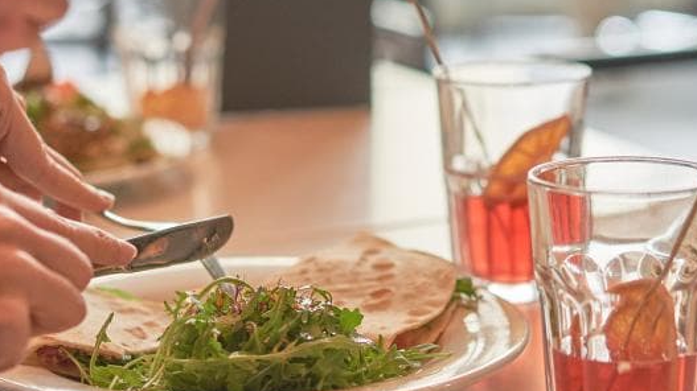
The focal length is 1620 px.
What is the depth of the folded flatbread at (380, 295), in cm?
101.6
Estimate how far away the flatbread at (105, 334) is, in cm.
93.3
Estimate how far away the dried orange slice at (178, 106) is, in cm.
169.0
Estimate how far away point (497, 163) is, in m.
1.172
